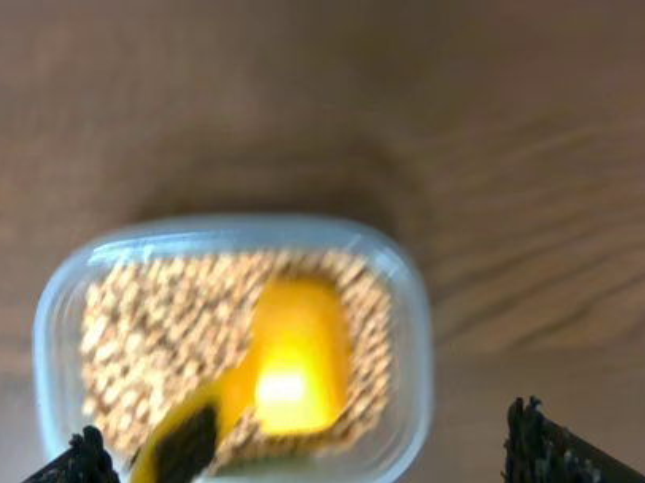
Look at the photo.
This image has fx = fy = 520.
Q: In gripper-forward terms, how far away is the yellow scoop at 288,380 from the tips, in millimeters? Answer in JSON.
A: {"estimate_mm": 102}
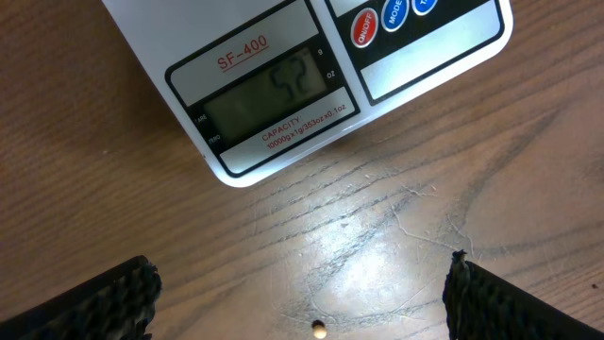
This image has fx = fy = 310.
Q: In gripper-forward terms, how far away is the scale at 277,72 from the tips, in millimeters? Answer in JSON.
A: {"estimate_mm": 66}
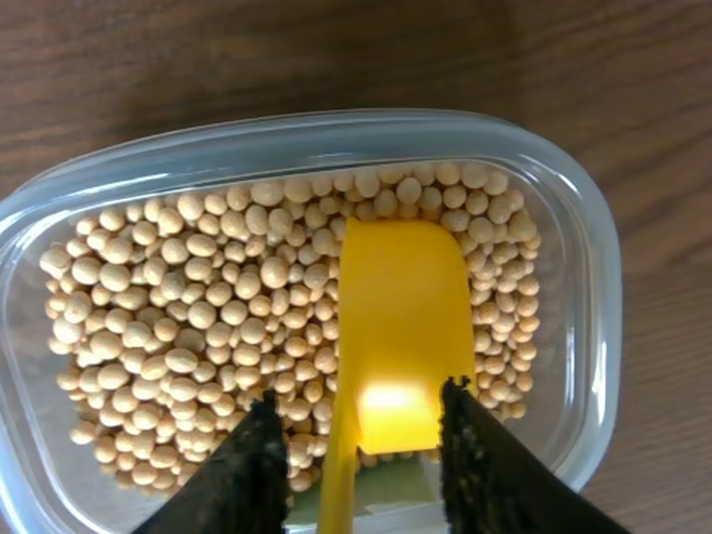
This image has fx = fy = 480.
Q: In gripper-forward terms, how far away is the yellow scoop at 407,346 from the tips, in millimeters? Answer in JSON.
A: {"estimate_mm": 23}
